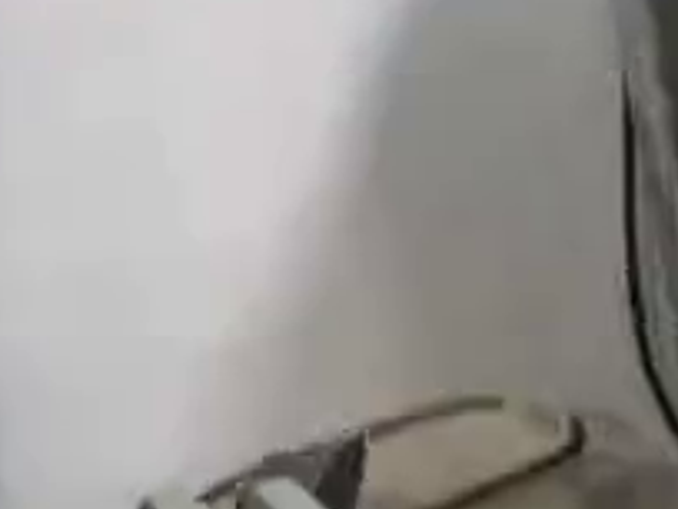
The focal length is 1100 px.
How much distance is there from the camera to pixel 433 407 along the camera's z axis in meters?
1.22

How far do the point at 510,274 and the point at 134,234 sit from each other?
42.5 centimetres

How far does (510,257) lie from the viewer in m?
1.21

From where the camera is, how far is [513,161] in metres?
1.20

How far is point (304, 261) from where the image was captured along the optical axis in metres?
1.26

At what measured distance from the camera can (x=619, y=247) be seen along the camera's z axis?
46.69 inches

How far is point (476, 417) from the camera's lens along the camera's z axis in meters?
1.17

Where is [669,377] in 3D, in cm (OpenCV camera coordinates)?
(37.5, 14.0, 120.7)

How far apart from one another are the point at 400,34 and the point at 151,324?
0.43 metres

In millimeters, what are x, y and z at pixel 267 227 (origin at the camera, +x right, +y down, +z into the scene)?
(-74, -31, 1264)

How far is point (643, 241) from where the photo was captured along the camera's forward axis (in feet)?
3.86

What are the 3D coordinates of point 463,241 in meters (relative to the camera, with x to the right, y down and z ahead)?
(0.142, -0.015, 1.221)

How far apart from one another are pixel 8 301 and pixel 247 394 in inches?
11.50

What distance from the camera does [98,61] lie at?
1.27 m

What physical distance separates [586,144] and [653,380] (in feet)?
0.91

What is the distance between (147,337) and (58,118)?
265mm

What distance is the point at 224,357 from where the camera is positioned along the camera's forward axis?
1.30 metres

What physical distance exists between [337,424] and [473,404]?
0.17 metres
